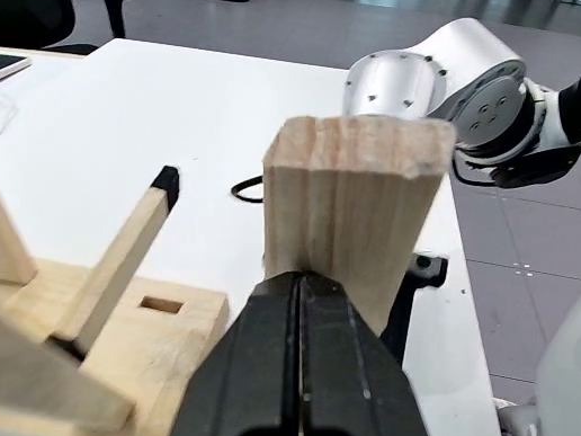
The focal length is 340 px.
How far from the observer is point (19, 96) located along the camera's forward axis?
0.597 m

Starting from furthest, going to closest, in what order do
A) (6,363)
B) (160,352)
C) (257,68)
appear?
(257,68), (160,352), (6,363)

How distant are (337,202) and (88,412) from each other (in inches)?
6.99

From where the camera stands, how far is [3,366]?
4.41 inches

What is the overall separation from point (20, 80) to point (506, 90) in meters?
0.756

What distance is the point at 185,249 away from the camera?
1.181 ft

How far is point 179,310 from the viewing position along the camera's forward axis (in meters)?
0.285

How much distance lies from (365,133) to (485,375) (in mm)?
278

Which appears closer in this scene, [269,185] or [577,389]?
[269,185]

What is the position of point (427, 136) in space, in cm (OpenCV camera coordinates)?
(3.6, -2.1, 9.3)

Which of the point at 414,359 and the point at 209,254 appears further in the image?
the point at 209,254

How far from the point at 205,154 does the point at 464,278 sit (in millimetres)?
368

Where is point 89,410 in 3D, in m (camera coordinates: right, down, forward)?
(-0.105, 0.100, 0.170)

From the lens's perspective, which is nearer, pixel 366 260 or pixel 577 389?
pixel 366 260

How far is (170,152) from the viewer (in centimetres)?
49.5

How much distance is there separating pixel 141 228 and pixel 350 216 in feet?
0.448

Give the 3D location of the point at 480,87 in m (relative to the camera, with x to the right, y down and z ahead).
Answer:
(0.115, -0.078, 0.217)

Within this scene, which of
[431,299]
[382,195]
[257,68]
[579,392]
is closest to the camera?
[382,195]

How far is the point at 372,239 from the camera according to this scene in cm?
9.1

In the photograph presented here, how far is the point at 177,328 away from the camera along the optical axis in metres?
0.273

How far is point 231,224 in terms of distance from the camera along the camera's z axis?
1.285 feet

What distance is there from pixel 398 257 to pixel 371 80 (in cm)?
13.9

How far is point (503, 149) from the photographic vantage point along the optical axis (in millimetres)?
272
